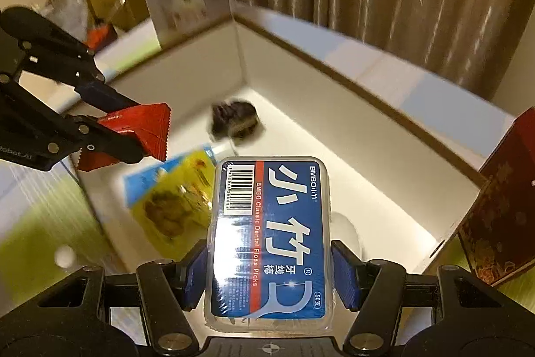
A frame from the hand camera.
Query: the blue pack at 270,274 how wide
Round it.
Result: 5 centimeters
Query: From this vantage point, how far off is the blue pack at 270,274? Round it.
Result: 12 centimeters
